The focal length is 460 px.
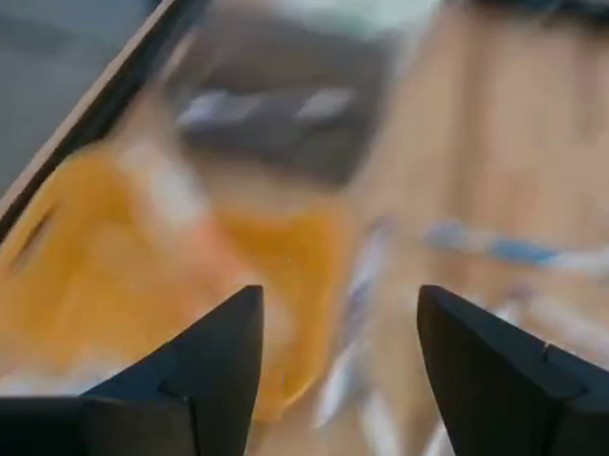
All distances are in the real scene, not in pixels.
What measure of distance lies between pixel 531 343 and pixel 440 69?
0.517m

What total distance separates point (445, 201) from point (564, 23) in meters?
0.381

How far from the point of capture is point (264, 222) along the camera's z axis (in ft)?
1.111

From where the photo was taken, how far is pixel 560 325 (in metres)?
0.369

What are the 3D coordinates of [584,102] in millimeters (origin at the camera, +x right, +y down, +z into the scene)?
(329, -148, 531)

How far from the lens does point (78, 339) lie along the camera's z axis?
0.321 meters

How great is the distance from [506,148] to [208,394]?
48.4 cm

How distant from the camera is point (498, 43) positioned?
57.5 cm

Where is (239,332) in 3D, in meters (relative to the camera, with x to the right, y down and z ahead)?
(-0.011, 0.018, 0.079)

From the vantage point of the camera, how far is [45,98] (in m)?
1.555

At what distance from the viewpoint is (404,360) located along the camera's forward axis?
34.4cm

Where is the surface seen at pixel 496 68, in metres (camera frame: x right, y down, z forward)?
(0.232, -0.193, 0.547)

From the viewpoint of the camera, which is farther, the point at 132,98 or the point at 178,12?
the point at 178,12

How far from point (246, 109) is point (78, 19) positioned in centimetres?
174.1

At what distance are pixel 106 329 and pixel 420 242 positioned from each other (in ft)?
0.861

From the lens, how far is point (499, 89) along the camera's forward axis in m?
0.526

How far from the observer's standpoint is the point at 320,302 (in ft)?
0.980

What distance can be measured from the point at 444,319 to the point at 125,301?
0.981 feet

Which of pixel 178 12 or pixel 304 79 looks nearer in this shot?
pixel 304 79

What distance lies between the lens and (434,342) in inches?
3.79

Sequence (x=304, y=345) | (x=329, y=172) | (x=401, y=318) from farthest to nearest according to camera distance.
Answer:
(x=329, y=172), (x=401, y=318), (x=304, y=345)

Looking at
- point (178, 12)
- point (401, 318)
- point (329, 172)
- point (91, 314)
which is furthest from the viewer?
point (178, 12)

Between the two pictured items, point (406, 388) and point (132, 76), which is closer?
point (406, 388)
